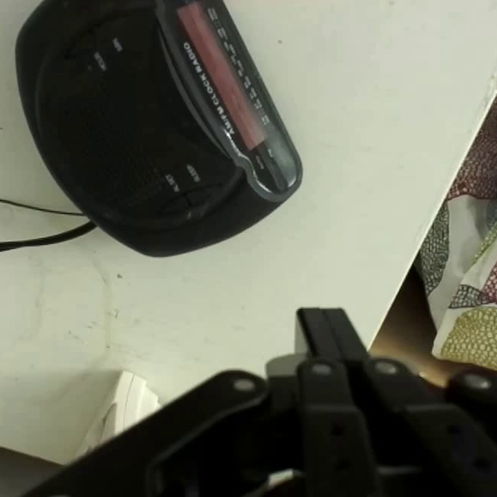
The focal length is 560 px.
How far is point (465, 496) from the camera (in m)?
0.082
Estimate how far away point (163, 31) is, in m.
0.232
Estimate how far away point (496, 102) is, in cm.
45.9
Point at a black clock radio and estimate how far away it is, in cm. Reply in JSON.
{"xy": [169, 154], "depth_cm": 24.8}
